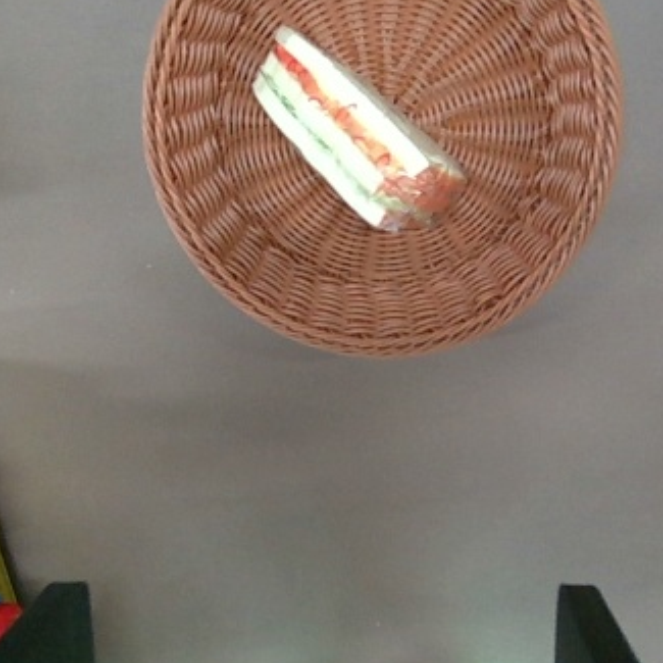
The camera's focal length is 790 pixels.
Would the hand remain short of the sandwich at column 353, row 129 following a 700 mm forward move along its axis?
no
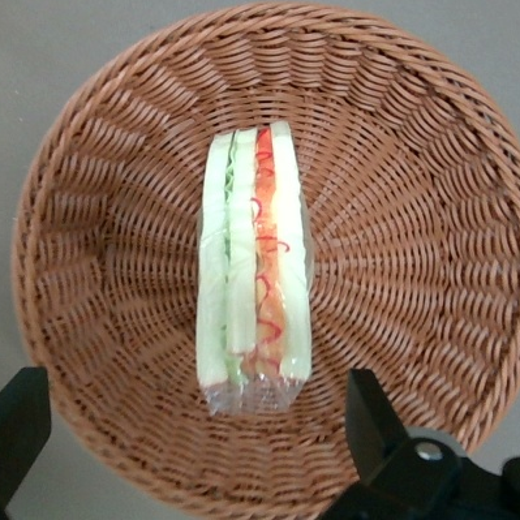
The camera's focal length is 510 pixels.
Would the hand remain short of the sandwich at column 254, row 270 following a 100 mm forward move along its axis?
no
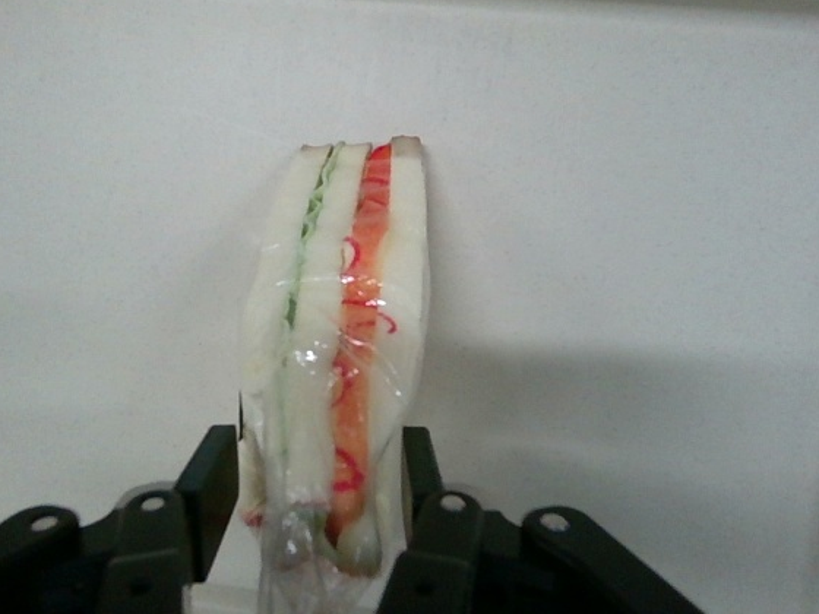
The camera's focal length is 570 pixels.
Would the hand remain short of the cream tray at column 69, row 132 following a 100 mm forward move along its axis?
no
